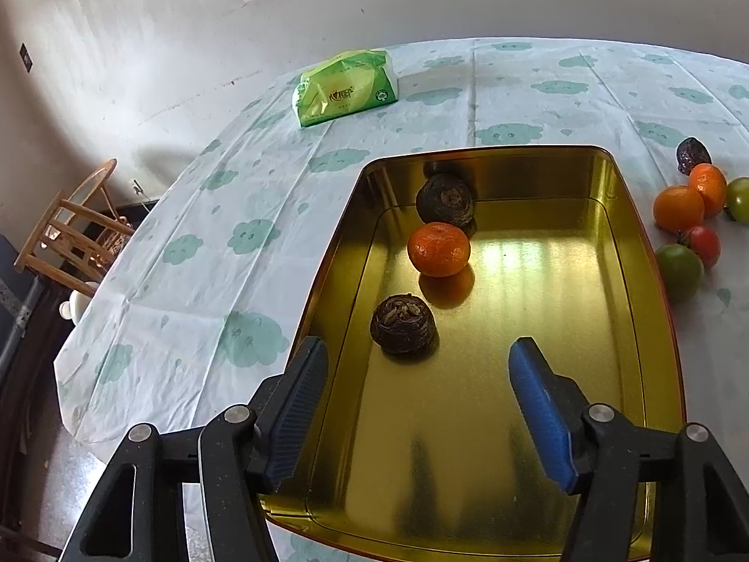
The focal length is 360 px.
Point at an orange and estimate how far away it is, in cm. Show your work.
Location: (437, 246)
Opposite edges: (407, 250), (469, 250)
Size in pixels = 469 - 407 = 62 px
True size ≈ 3.8 cm
Distance from the camera = focal length * true size / size in pixels = 360 * 3.8 / 62 = 22.1 cm
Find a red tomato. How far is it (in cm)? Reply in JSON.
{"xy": [700, 238], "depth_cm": 17.2}
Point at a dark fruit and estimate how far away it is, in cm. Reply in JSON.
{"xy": [690, 153], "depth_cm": 22.1}
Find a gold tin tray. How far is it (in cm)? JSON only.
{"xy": [418, 465], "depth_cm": 15.6}
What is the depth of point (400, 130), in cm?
37.2
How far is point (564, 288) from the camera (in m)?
0.204
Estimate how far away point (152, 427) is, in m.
0.063
